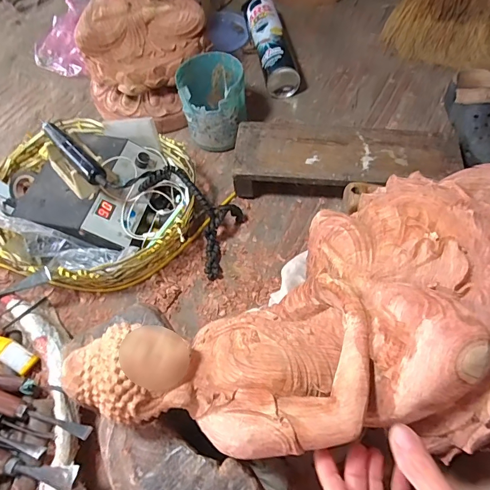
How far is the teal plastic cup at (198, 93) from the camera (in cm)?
66.3
